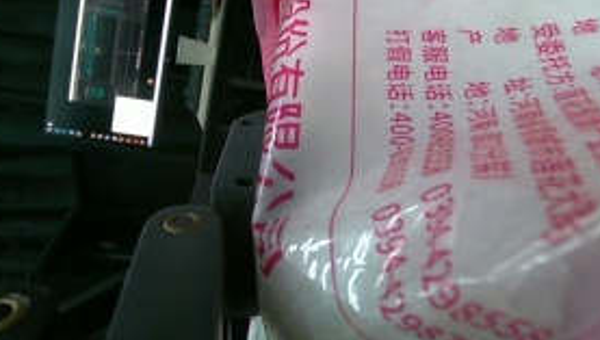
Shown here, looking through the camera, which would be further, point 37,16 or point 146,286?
point 37,16

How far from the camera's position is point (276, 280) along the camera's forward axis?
76 millimetres

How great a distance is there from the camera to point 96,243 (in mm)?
1955

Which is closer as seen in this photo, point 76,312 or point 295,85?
point 76,312

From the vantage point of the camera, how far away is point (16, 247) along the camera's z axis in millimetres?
2001

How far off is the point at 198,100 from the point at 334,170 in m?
1.44

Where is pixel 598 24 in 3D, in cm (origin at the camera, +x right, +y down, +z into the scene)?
(5.3, -2.6, 8.2)

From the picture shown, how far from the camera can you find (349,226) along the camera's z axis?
74 millimetres

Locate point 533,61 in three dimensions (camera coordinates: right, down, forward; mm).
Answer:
(42, -20, 83)

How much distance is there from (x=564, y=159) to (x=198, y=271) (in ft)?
0.18

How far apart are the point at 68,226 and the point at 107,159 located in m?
0.32

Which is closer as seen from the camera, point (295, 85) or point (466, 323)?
point (466, 323)

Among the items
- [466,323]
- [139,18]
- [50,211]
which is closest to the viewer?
[466,323]

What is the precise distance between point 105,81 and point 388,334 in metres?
1.75

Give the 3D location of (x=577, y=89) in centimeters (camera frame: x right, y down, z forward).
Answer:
(4.6, -1.3, 7.7)

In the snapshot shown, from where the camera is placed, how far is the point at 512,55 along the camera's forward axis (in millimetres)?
85

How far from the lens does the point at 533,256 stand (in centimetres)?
6.1

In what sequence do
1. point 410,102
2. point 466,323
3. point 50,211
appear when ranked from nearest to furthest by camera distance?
point 466,323
point 410,102
point 50,211

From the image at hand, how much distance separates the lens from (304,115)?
0.288 feet

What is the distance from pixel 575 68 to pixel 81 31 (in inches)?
69.96

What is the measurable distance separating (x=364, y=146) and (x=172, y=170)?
1820 millimetres

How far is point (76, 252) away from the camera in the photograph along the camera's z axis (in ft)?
6.10

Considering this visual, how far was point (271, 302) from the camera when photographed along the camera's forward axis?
7.7 cm
